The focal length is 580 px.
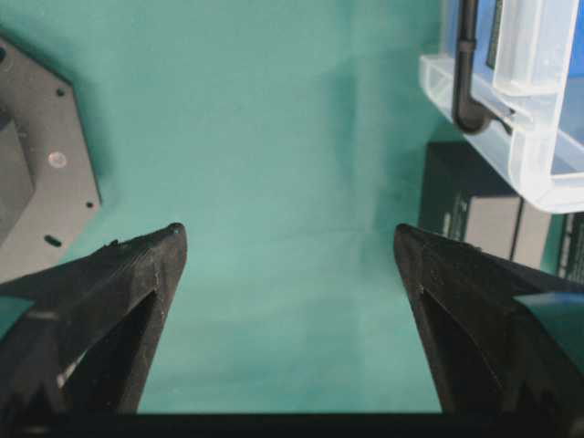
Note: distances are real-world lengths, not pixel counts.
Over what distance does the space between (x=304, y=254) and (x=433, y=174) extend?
0.117m

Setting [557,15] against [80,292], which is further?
[557,15]

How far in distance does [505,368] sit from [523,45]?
0.590 ft

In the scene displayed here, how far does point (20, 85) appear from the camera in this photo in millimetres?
362

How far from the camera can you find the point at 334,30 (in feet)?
1.234

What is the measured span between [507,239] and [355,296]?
15.1 cm

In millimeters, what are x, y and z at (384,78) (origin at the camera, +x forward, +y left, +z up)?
(395, -69, 93)

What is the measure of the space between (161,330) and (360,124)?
0.289m

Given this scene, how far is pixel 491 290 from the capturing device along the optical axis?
10.5cm

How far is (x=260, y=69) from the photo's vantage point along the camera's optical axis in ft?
1.256

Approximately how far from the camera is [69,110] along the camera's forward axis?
1.224ft

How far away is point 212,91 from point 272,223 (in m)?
0.110

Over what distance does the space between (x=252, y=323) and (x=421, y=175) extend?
0.598ft

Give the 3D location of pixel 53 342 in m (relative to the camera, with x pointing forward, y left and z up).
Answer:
(0.094, 0.037, -0.021)

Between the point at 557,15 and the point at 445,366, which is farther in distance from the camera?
the point at 557,15

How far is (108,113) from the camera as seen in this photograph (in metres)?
0.386

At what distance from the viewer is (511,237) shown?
14.32 inches

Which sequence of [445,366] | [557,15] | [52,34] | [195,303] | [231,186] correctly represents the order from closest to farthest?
[445,366] → [557,15] → [52,34] → [231,186] → [195,303]

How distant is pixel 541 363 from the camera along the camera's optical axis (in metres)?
0.088

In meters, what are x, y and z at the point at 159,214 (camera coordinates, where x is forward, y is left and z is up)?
(0.426, 0.091, 0.000)

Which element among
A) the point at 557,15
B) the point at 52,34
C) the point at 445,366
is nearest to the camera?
the point at 445,366

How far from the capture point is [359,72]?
391 millimetres

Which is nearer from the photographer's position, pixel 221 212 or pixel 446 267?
pixel 446 267
